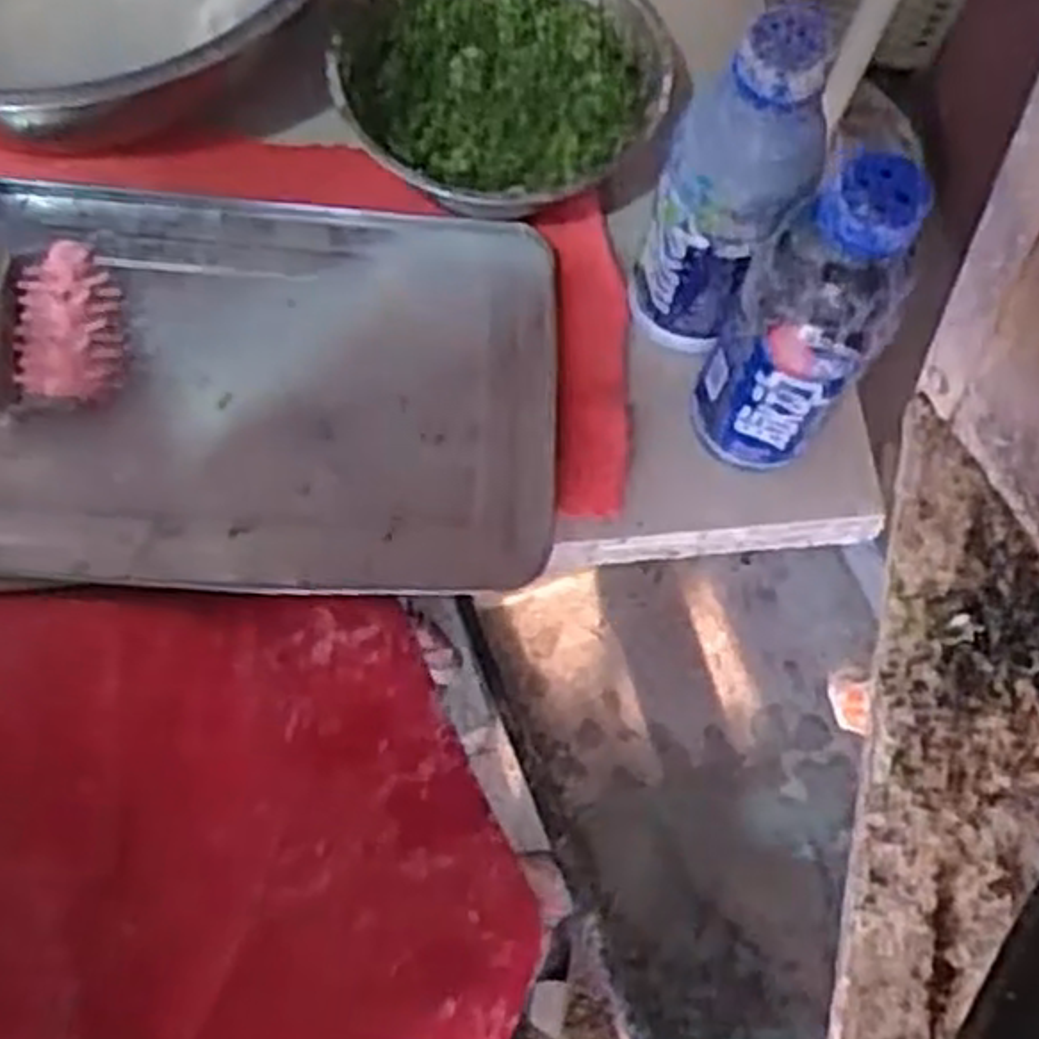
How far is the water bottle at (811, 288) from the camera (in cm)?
57.1
